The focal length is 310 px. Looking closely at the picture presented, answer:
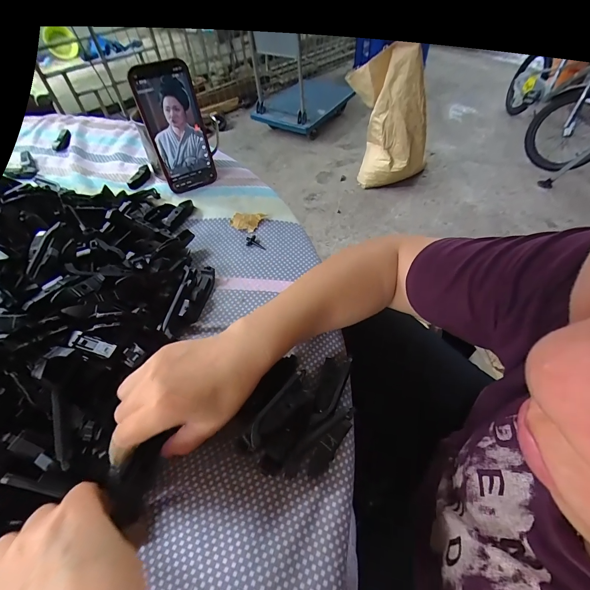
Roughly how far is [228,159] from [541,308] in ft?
1.640

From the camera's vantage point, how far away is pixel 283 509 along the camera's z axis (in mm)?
235

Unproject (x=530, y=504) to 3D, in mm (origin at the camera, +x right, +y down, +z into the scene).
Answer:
(168, 150, 223)

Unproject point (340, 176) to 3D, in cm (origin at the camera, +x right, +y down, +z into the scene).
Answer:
(29.5, -76.1, 200.4)

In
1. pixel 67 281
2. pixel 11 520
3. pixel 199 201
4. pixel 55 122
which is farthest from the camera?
pixel 55 122

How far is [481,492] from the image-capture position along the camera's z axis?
0.262 metres

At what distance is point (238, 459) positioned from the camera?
25.4 centimetres

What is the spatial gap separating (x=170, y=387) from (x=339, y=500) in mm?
153

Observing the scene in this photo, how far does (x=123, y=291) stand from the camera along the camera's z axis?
0.312 m

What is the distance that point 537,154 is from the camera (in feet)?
6.729

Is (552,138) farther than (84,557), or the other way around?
(552,138)

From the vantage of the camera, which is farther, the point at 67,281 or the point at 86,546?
the point at 67,281

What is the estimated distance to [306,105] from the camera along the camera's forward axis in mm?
2356

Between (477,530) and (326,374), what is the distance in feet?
0.556

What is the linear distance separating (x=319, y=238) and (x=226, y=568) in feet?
4.850

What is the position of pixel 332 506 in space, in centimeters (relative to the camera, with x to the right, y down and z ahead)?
(2.9, 15.9, 23.5)

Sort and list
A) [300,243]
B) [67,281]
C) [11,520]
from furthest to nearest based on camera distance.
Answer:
[300,243] > [67,281] > [11,520]

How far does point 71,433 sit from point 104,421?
0.84 inches

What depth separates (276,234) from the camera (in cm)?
42.0

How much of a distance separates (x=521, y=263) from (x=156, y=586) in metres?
0.349

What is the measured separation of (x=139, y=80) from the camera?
0.391m

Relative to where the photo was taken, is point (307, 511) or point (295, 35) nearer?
point (307, 511)

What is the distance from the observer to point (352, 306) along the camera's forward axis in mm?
314
